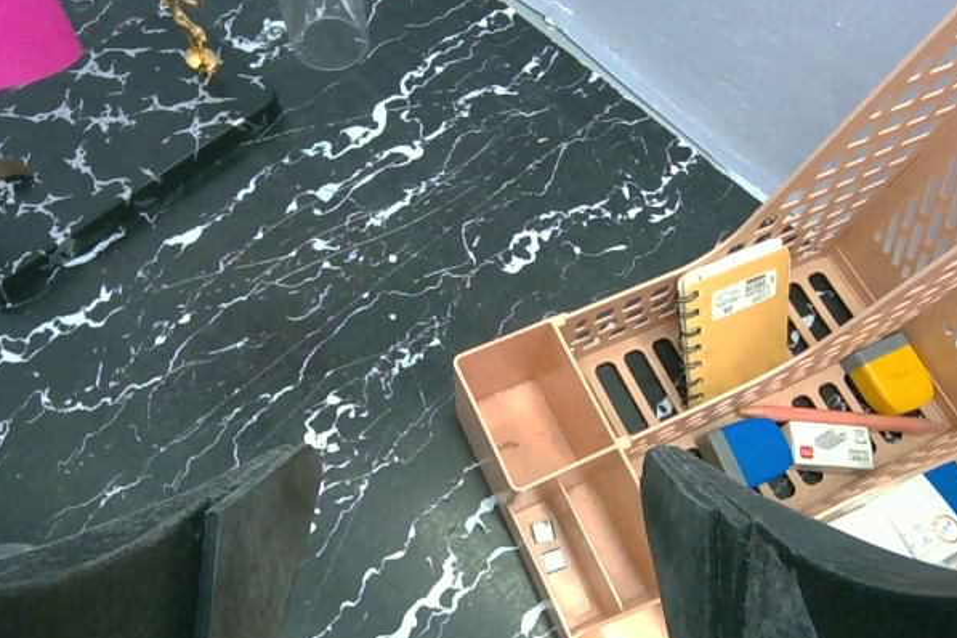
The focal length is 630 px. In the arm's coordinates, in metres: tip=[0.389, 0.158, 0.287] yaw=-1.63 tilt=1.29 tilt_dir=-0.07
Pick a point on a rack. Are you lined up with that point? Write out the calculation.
Rack: at (896, 220)
Where the gripper would land, going straight down: (466, 581)
Error right in the image ≈ 0.284 m
Error up in the image ≈ 0.222 m
Image right, in the arm's axes = (cos(yaw), sin(yaw)) = (cos(-1.63), sin(-1.63)) = (-0.059, -0.998)
Image up, in the arm's axes = (-sin(yaw), cos(yaw)) = (0.998, -0.059)
Move = error right × image right + error up × image up = 0.284 × (-0.059, -0.998) + 0.222 × (0.998, -0.059) = (0.205, -0.297) m
New position = tip + move = (0.389, 0.158) + (0.205, -0.297) = (0.594, -0.139) m
Length of the move = √(0.205² + (-0.297)²) = 0.361 m
Lined up (within 0.02 m)? 0.361 ≥ 0.02, so no
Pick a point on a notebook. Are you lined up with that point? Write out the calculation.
Notebook: at (733, 311)
Where the gripper would land, going straight down: (466, 581)
Error right in the image ≈ 0.166 m
Error up in the image ≈ 0.156 m
Image right, in the arm's axes = (cos(yaw), sin(yaw)) = (cos(-1.63), sin(-1.63)) = (-0.059, -0.998)
Image up, in the arm's axes = (-sin(yaw), cos(yaw)) = (0.998, -0.059)
Move = error right × image right + error up × image up = 0.166 × (-0.059, -0.998) + 0.156 × (0.998, -0.059) = (0.146, -0.175) m
New position = tip + move = (0.389, 0.158) + (0.146, -0.175) = (0.535, -0.017) m
Length of the move = √(0.146² + (-0.175)²) = 0.228 m
Lined up (within 0.02 m)? 0.228 ≥ 0.02, so no
